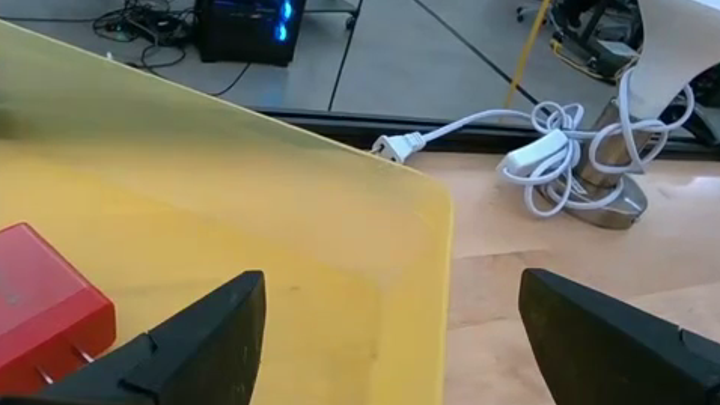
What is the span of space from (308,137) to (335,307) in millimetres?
84

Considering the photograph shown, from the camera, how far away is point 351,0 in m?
3.366

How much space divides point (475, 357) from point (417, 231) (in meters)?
0.068

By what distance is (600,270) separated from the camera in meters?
0.332

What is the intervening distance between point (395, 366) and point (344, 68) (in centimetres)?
254.1

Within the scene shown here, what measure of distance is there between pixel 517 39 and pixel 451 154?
4068 millimetres

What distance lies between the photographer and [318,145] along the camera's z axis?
23.3cm

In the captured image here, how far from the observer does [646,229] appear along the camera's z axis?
39.7 cm

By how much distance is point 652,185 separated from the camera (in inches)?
18.39

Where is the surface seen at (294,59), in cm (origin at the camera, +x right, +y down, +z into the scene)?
(-34.1, -74.2, 251.8)

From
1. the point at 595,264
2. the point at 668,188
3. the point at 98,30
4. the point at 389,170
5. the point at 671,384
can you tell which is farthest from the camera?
the point at 98,30

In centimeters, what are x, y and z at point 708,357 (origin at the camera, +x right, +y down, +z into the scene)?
(4.7, 2.1, 6.6)

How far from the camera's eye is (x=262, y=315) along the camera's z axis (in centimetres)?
10.3

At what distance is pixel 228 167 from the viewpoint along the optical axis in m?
0.250

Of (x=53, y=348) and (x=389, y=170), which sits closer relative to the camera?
(x=53, y=348)

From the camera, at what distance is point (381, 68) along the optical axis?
276.1 cm

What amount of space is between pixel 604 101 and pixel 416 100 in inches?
66.94

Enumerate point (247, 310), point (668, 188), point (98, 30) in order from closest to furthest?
point (247, 310) < point (668, 188) < point (98, 30)

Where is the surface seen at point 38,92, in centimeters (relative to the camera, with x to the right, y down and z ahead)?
(-16.5, -5.6, 24.3)

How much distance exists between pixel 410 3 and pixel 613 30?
1.750 m

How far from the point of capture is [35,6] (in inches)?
86.18

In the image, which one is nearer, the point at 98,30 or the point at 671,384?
the point at 671,384

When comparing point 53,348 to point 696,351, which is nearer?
point 696,351
